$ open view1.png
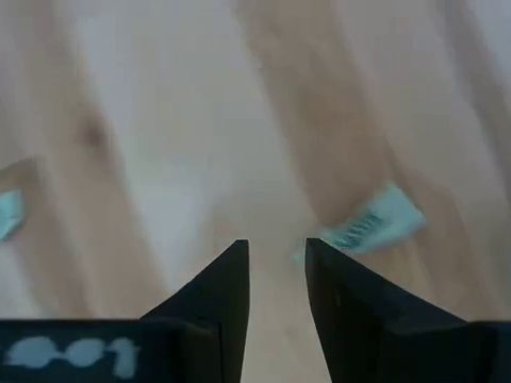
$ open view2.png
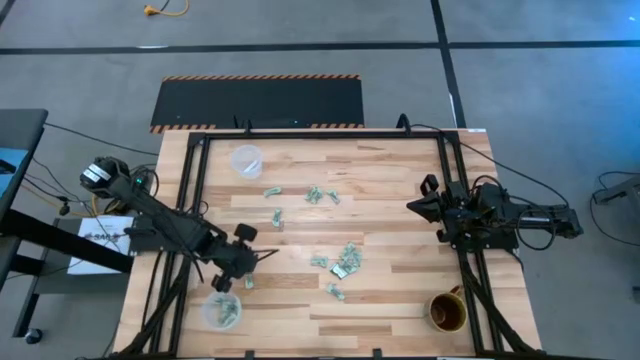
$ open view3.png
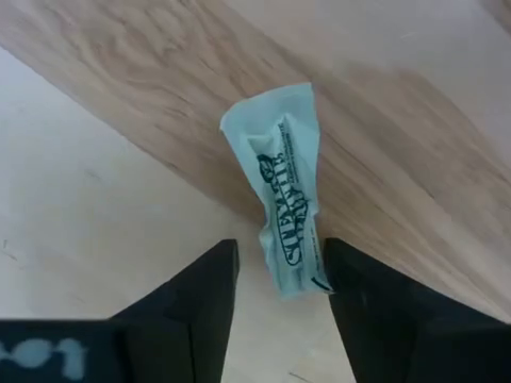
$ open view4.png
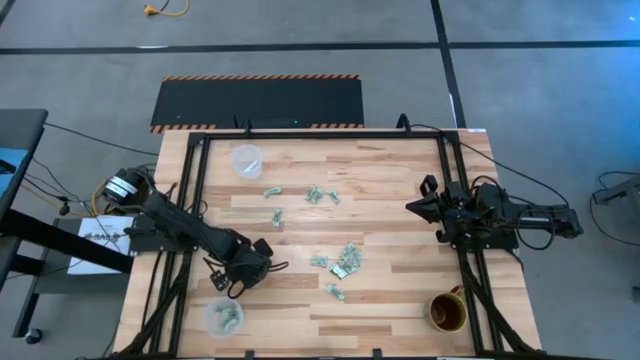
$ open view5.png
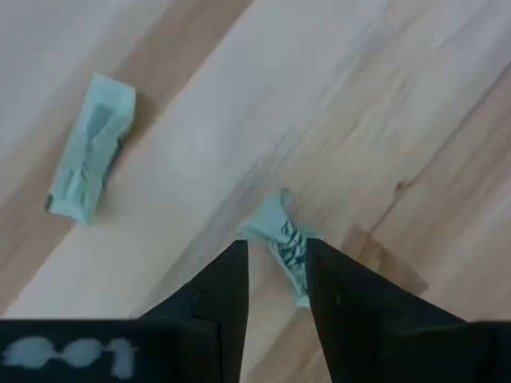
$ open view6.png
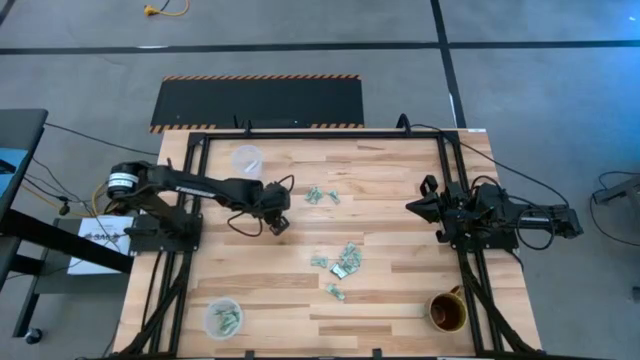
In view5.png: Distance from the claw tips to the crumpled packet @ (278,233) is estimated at 3.2 centimeters.
